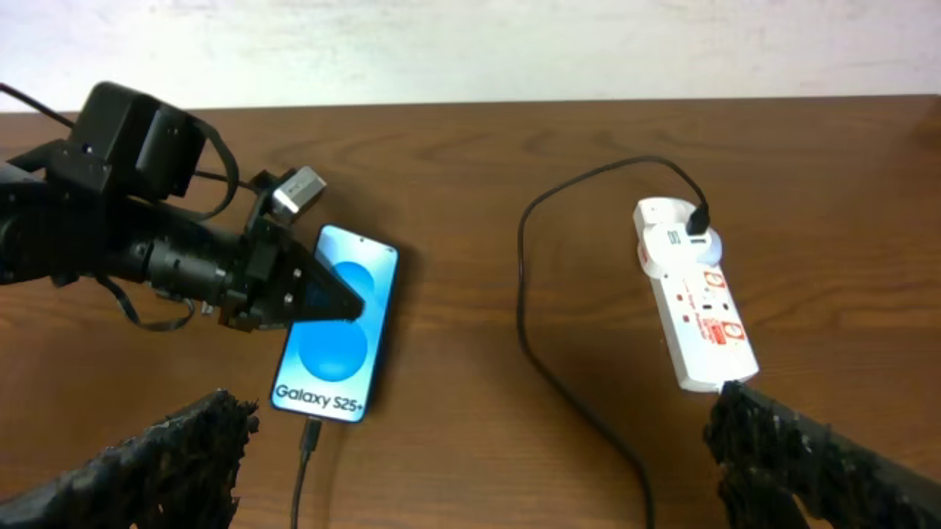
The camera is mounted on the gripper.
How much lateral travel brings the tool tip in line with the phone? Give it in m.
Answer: 0.110 to the left
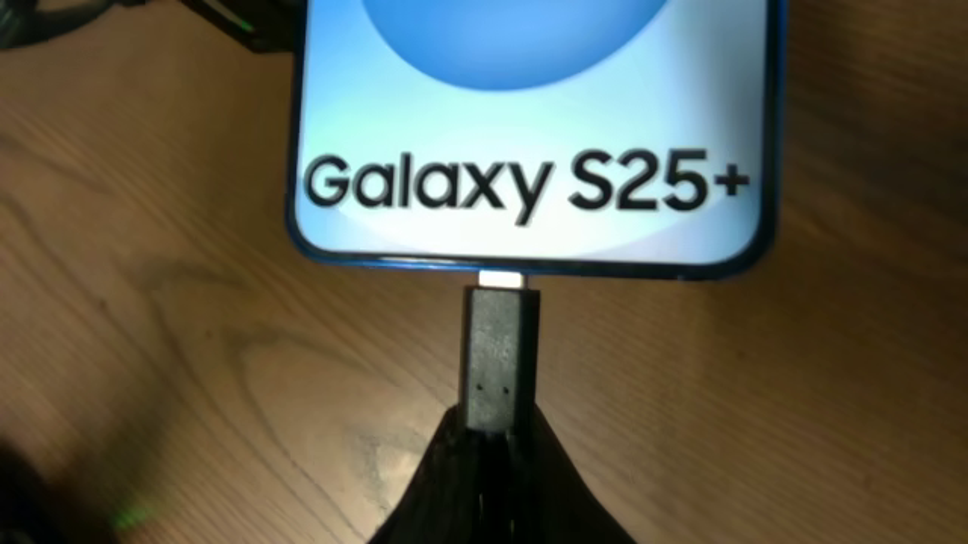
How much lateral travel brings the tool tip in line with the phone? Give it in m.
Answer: 0.008 to the right
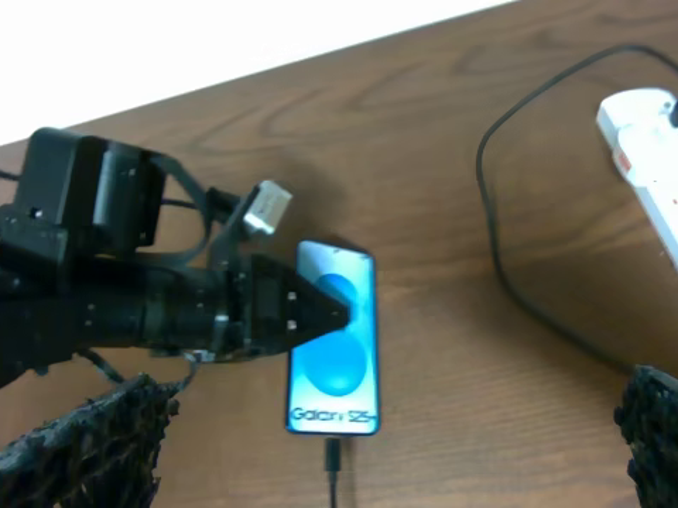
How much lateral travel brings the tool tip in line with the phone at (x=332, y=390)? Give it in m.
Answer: 0.040 to the left
